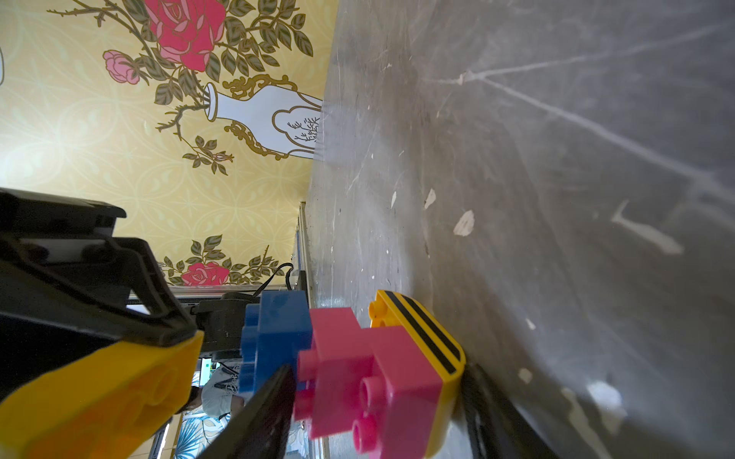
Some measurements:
Can you tell how much farther the camera is from the point at (197, 264) than from the point at (505, 55), in cm? Use a full sentence.
Answer: Along the viewing axis, the point at (197, 264) lies beyond the point at (505, 55) by 58.1 cm.
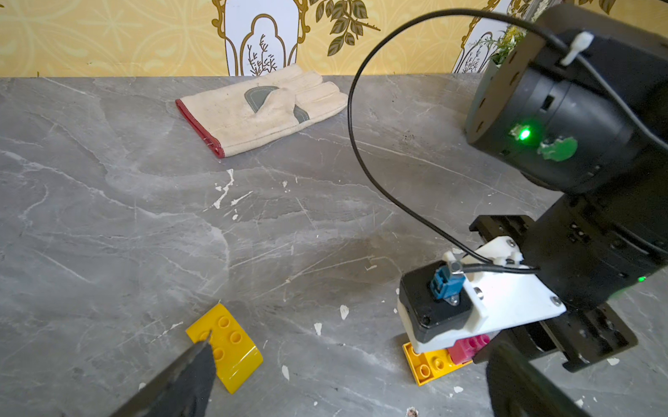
Can you tell how much farther the camera is from the yellow oblong studded plastic brick seen at (226, 353) than from the point at (513, 298), in cm? Use a full sentence.
Answer: Along the viewing axis, the yellow oblong studded plastic brick seen at (226, 353) lies beyond the point at (513, 298) by 7.1 cm.
